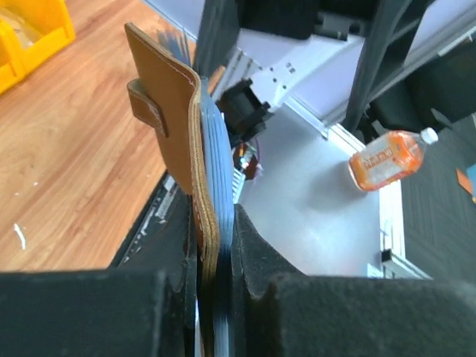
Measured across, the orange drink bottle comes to 10 cm.
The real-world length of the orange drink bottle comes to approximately 20 cm.
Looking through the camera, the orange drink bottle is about 82 cm away.
